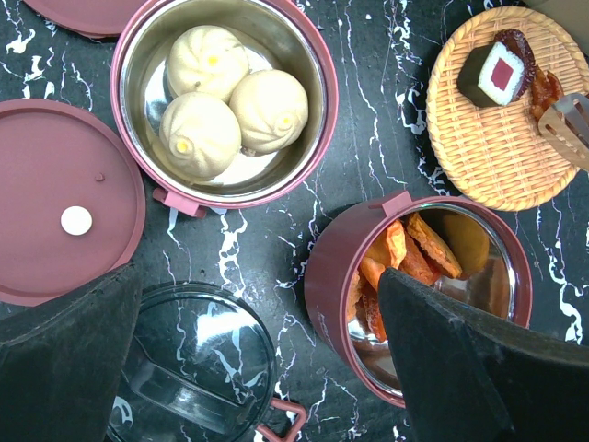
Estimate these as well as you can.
<question>The point at (380, 121) nearer to the lens than the point at (259, 95)? Reply YES or NO.</question>
<answer>NO</answer>
<question>Please report the distance between the lens and the point at (521, 162). A rough figure will do. Reply in plain English.</question>
<answer>39 cm, roughly.</answer>
<question>How much distance separates the camera from the point at (522, 145)? A rough figure will do. Reply in plain English.</question>
<answer>About 39 cm from the camera.</answer>
<question>Say the depth of the point at (524, 263). A rough figure will do. Reply in plain English.</question>
<answer>It's roughly 29 cm from the lens.</answer>
<question>Please verify whether the lens is less than 5 cm from the point at (566, 354). Reply YES or NO.</question>
<answer>NO</answer>
<question>Straight-line distance, the point at (380, 121) to the point at (545, 200)? A rough figure will do. Reply in plain English.</question>
<answer>About 17 cm.</answer>
<question>From where this photo was taken, how far away is the point at (545, 200)? A rough figure will do. Reply in plain English.</question>
<answer>The point at (545, 200) sits about 38 cm away.</answer>
<question>Measure the point at (259, 95) to the point at (566, 354), straight line. A rough figure will do. Reply in plain English.</question>
<answer>approx 23 cm</answer>
